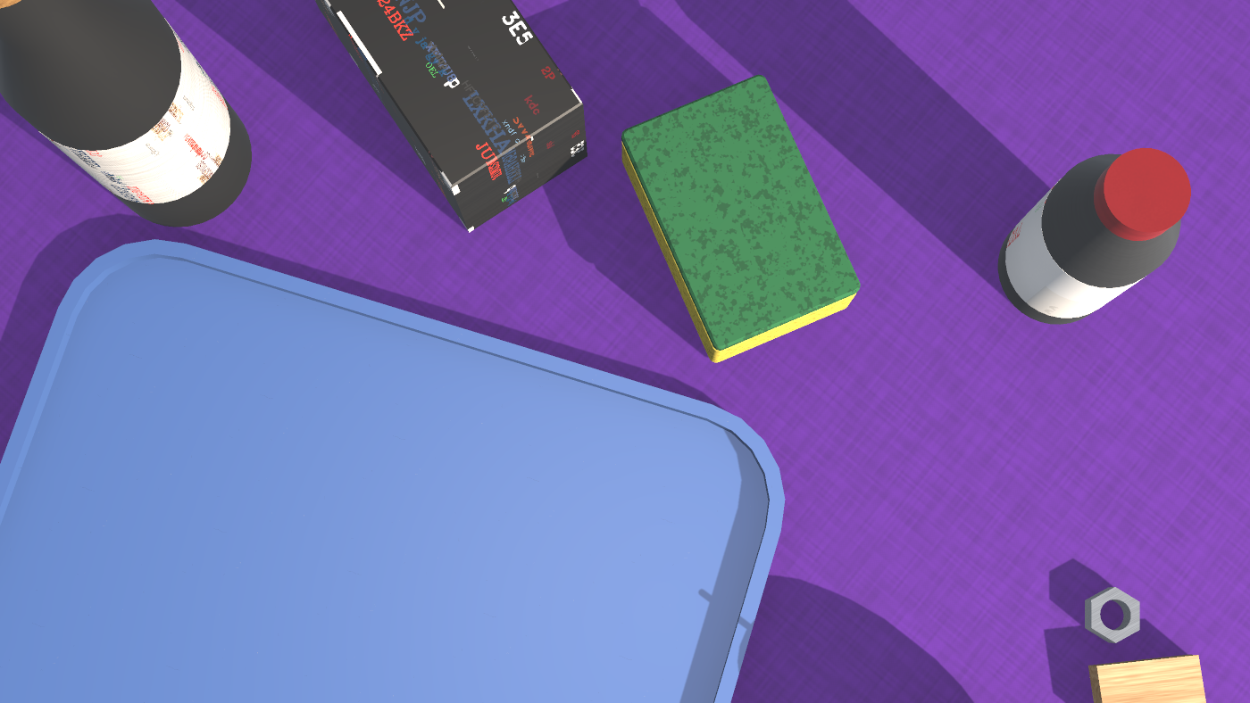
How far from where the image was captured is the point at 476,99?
645 mm

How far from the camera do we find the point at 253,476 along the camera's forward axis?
69.3 centimetres

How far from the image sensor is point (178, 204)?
2.233 ft

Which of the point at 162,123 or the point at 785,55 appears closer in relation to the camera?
the point at 162,123

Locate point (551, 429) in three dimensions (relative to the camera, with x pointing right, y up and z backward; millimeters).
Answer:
(-30, -32, -696)

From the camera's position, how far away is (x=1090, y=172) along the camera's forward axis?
61.0 centimetres

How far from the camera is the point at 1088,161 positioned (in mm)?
622

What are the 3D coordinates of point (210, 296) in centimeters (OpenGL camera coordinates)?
(-17.2, 2.3, -70.5)

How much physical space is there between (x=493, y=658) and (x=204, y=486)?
0.137 m

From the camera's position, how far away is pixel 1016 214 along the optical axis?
71.3 centimetres

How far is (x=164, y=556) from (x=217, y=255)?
4.91 inches

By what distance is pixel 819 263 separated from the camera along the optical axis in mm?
671

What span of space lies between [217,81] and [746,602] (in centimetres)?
31.3

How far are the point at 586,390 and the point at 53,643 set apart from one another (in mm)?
237

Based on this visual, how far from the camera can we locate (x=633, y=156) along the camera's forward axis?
678 mm

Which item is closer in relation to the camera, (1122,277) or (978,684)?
(1122,277)

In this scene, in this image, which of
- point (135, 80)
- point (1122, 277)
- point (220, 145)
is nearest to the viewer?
point (135, 80)
